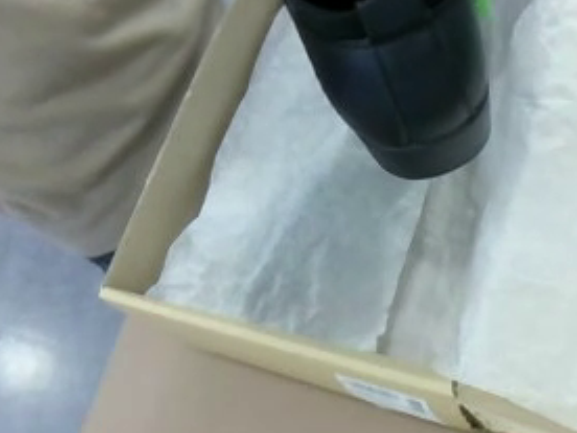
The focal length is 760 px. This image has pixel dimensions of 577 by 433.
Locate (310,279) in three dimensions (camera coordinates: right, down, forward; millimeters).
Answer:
(12, 36, 435)

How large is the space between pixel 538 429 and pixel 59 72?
48.6 centimetres

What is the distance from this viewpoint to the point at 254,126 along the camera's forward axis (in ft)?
1.58

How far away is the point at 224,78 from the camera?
1.629ft

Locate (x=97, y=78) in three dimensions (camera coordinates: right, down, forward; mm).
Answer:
(-171, -125, 661)

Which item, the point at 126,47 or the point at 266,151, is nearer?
the point at 266,151

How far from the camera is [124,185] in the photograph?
72.2 centimetres

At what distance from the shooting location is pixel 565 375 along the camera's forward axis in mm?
339

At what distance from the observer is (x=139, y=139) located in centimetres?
71.1

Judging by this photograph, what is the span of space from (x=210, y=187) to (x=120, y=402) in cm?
17.9

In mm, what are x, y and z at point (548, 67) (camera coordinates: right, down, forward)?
(137, -81, 385)

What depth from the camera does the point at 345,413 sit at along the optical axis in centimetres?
47.1

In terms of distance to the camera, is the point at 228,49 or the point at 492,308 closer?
the point at 492,308

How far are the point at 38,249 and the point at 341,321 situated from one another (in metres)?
1.66

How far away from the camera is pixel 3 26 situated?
0.56m

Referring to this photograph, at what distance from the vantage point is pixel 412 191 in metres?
0.46

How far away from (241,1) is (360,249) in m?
0.19

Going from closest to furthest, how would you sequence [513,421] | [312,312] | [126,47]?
[513,421]
[312,312]
[126,47]

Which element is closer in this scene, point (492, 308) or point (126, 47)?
point (492, 308)

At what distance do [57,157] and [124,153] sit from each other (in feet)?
0.23

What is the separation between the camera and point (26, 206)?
0.68 m

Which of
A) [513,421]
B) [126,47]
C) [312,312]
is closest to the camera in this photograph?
[513,421]

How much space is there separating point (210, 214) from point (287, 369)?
10.4cm
